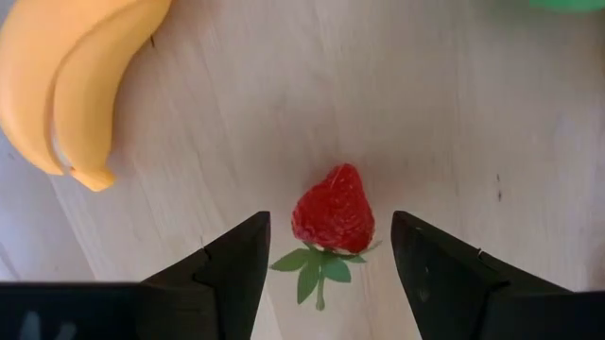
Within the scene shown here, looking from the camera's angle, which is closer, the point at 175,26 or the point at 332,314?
the point at 175,26

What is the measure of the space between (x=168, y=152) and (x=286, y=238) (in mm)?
62

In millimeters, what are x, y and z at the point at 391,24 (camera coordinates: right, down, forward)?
(30, -52, 106)

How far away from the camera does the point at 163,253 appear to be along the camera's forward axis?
14.3 centimetres

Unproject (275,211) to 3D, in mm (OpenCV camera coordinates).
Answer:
(-13, 16, 130)

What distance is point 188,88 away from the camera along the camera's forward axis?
0.121 m

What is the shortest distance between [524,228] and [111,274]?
187 mm

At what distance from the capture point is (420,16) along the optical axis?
0.104 metres

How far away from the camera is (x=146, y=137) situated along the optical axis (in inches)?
5.08

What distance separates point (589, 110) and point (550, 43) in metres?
0.028

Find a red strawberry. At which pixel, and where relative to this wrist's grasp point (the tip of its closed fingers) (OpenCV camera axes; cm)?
(333, 210), offset (-0.1, -0.7, -0.8)

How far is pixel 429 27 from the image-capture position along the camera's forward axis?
0.105 m

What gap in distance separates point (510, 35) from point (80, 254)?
0.205 metres

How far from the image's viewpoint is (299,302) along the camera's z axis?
0.142 metres

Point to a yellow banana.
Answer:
[66, 85]

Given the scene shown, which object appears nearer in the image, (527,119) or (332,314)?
(527,119)

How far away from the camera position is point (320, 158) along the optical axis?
0.400ft

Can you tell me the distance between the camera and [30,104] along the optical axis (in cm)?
9.8

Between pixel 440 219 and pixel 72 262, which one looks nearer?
pixel 440 219
